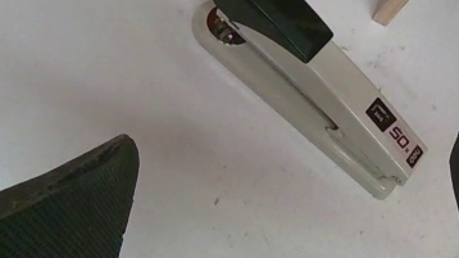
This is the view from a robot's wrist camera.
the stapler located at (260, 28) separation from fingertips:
114mm
